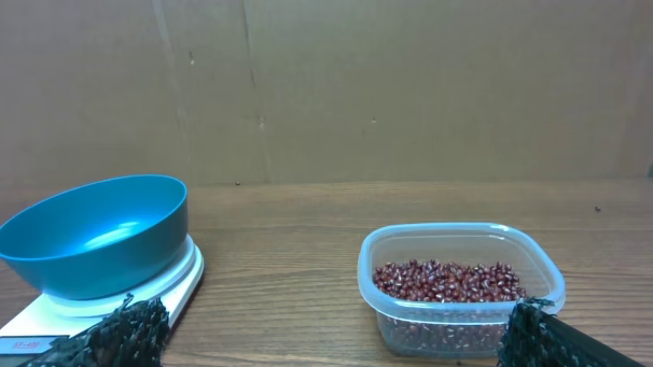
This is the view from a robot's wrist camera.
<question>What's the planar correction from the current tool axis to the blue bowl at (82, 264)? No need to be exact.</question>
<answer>Aligning the claw with the blue bowl at (82, 264) in the tool frame takes 0.22 metres to the left and 0.10 metres down.</answer>
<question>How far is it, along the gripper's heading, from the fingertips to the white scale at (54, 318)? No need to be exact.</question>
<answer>0.18 metres or so.</answer>
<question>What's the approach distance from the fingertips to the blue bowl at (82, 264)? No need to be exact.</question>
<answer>Estimated 0.16 metres.</answer>
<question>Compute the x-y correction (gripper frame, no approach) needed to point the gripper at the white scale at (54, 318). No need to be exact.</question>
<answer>Shift 0.27 metres to the left and 0.17 metres down.</answer>
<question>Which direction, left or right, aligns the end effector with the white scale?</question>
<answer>Hmm, left.</answer>
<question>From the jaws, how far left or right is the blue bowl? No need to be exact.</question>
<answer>That's 0.22 metres to the left.</answer>
